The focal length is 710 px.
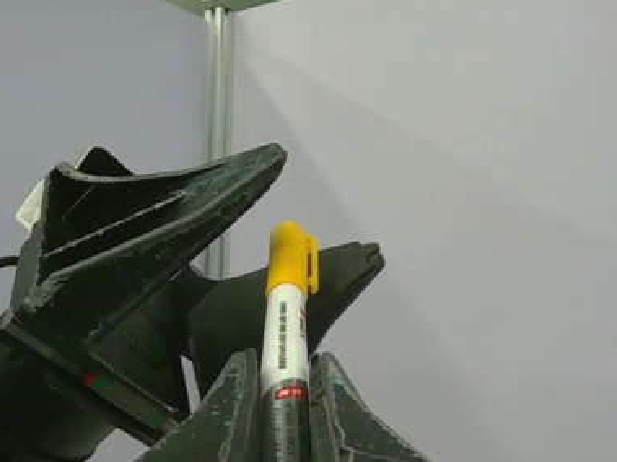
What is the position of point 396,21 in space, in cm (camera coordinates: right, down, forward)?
(10.4, -24.7, 86.0)

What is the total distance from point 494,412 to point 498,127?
1.015 ft

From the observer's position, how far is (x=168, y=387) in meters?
0.230

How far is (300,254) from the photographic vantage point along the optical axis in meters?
0.197

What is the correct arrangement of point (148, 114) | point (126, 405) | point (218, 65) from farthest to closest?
point (218, 65) → point (148, 114) → point (126, 405)

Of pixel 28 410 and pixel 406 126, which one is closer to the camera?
pixel 28 410

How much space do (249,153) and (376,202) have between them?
0.661 meters

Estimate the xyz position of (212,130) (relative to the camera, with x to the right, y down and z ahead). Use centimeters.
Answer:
(-13.6, -14.0, 100.5)

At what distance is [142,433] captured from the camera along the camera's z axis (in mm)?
225

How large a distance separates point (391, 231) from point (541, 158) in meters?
0.190

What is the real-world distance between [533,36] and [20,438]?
682 millimetres

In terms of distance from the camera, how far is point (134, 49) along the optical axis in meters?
0.920

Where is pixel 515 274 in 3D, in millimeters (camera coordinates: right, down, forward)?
(221, 47, 755)

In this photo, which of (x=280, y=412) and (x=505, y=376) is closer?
(x=280, y=412)

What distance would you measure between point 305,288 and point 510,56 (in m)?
0.659

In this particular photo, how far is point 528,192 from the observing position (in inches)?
29.65

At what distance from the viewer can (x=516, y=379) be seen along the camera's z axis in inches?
29.36

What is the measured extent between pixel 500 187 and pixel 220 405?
2.308ft

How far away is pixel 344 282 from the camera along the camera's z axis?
0.723 ft

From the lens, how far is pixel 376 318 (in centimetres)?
85.0

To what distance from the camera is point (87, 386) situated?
212mm

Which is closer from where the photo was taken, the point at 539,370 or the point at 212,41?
the point at 539,370

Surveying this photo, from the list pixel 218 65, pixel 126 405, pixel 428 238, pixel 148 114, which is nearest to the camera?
pixel 126 405
